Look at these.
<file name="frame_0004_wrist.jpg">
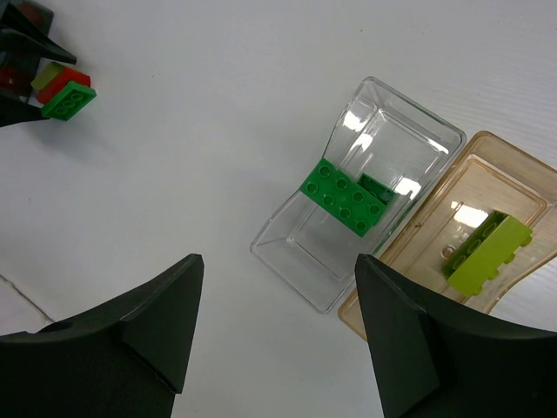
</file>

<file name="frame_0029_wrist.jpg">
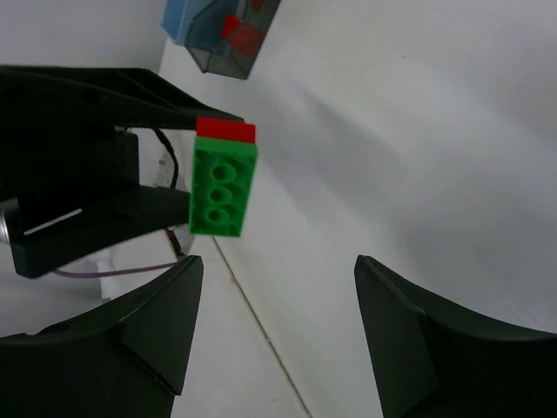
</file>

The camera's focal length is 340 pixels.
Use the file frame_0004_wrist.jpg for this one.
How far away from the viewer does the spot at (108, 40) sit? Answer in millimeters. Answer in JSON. {"value_mm": 413}
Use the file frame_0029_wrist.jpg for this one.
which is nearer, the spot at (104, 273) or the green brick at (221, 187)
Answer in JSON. {"value": "green brick at (221, 187)"}
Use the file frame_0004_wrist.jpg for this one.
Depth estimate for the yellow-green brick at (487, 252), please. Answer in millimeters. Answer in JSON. {"value_mm": 238}
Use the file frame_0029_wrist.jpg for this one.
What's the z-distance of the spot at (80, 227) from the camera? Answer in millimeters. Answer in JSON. {"value_mm": 188}
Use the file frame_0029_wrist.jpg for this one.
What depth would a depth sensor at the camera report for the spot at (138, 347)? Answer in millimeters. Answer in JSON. {"value_mm": 83}
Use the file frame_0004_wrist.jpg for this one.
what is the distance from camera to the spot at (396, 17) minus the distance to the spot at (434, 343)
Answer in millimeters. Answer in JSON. {"value_mm": 213}
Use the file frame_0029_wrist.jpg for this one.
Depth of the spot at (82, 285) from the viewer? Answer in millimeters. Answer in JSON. {"value_mm": 1212}
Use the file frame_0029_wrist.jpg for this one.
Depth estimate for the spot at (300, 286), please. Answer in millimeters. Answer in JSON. {"value_mm": 396}
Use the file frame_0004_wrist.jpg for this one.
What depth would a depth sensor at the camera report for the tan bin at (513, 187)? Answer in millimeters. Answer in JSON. {"value_mm": 259}
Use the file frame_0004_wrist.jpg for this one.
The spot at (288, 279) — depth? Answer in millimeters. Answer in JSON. {"value_mm": 333}
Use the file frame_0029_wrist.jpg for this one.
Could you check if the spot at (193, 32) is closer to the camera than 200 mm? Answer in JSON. {"value": false}
